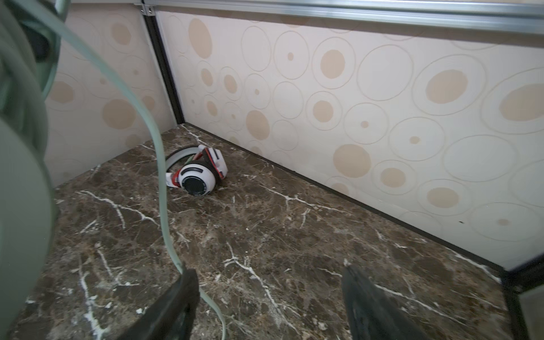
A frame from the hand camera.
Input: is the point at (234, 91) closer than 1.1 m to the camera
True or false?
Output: true
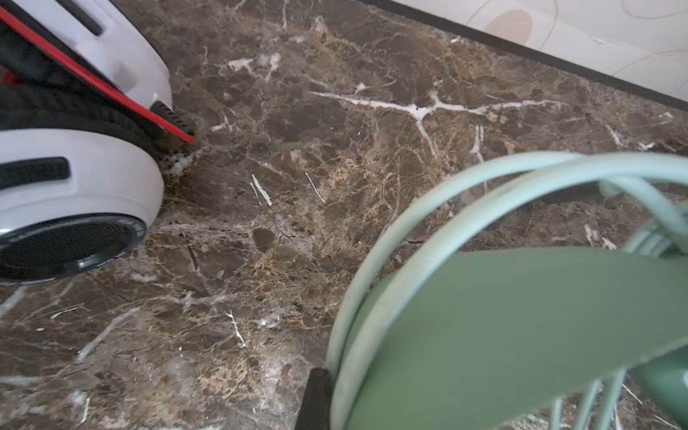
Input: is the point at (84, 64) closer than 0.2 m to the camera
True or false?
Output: true
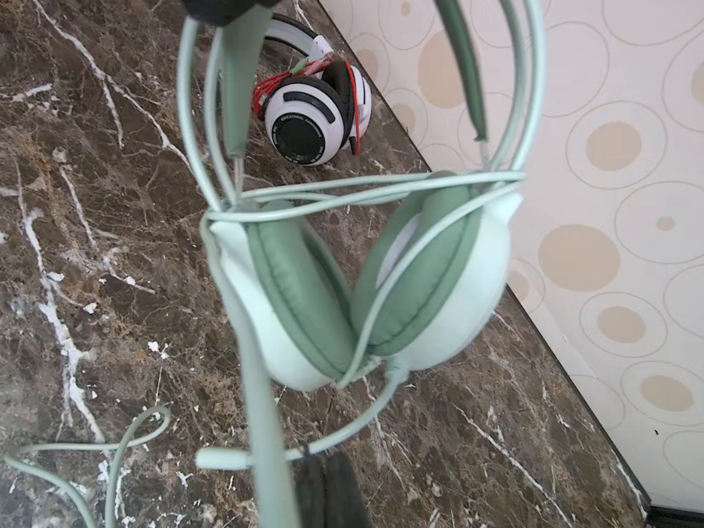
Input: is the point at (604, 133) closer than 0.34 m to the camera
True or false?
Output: false
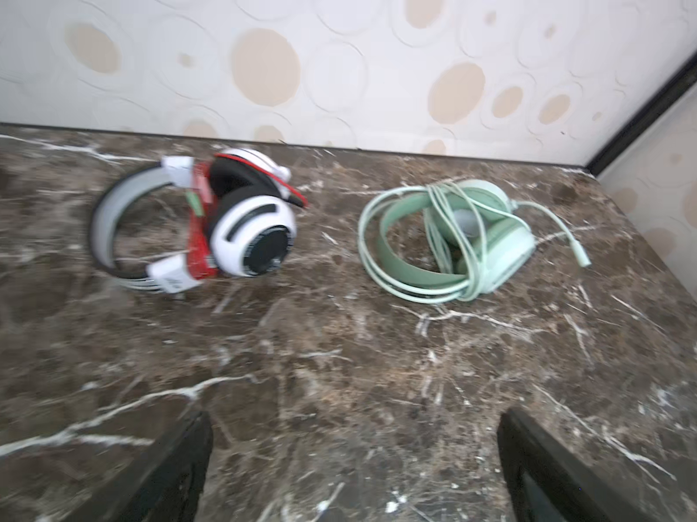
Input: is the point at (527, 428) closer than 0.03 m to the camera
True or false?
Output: false
